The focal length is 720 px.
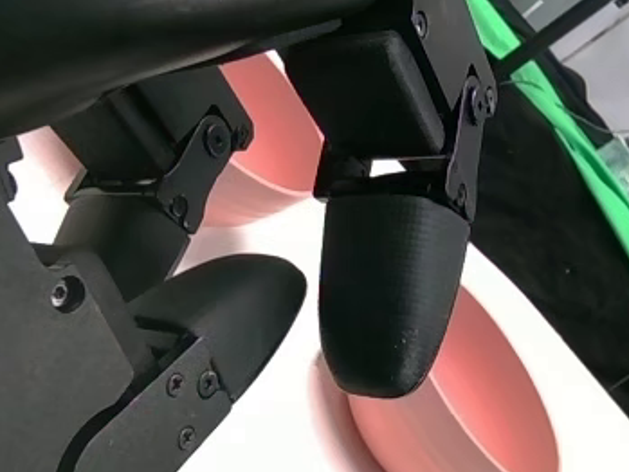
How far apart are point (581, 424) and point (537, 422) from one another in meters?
0.258

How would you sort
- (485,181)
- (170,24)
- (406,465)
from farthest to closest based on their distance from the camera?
(485,181), (406,465), (170,24)

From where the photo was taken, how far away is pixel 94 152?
139mm

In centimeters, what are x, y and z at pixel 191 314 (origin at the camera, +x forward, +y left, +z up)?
(11.3, 1.8, -1.2)

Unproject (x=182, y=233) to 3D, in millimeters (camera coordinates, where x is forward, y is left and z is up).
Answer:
(143, 25, 1)

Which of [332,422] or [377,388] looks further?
[332,422]

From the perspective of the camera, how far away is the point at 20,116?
70 mm

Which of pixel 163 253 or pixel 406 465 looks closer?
pixel 163 253

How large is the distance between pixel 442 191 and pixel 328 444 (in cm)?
17.8

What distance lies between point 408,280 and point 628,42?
6.388ft

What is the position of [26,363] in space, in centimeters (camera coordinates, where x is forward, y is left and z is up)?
(8.7, 3.3, -1.4)

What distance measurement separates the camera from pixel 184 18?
0.073 meters

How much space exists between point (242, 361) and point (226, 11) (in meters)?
0.062

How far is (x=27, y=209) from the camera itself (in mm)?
228

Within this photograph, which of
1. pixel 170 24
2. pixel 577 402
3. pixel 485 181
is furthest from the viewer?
pixel 485 181

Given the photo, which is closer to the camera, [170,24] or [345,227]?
[170,24]

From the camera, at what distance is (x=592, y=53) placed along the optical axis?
184.3cm

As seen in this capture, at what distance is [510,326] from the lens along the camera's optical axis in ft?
1.905

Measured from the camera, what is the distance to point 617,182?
1.051 m

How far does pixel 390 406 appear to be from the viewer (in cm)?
28.6

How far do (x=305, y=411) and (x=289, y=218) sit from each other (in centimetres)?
12.1

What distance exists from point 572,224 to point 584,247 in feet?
0.129

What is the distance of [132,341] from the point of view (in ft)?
0.328
